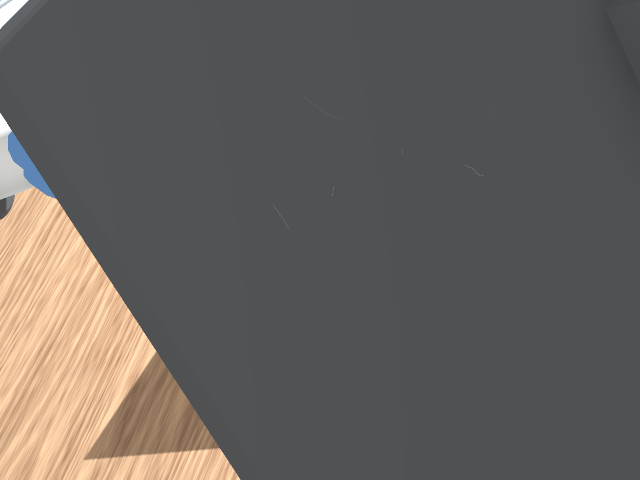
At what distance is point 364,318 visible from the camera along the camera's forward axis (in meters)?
0.520

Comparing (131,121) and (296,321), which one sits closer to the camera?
(131,121)

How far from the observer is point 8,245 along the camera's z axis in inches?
58.31

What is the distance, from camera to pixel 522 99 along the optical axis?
0.602 m

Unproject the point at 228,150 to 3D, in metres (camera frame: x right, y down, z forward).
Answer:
(-0.024, -0.024, 0.480)

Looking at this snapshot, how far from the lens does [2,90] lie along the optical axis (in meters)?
0.422

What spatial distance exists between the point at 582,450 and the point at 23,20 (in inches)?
10.74

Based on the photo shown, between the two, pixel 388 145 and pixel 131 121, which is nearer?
pixel 131 121

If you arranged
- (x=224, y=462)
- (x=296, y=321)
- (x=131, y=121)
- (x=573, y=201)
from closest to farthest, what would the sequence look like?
(x=131, y=121), (x=296, y=321), (x=573, y=201), (x=224, y=462)

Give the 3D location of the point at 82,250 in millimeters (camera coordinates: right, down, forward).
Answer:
(-185, 8, 1404)

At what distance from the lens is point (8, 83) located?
16.54 inches

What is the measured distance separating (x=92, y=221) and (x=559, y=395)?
0.721 ft

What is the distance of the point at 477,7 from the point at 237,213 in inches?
5.74

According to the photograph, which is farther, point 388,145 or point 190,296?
point 388,145

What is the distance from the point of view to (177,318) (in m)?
0.458

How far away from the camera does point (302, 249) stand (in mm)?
501

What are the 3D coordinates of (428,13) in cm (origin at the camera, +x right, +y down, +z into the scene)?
(3.4, -7.1, 56.3)

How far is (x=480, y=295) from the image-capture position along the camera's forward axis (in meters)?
0.570

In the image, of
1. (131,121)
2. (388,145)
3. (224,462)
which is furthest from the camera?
(224,462)

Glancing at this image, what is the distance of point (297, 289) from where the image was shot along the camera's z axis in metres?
0.497

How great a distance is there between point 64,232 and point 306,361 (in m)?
0.973

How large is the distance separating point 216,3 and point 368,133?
0.072 m

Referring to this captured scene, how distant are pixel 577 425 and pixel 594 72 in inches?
5.04
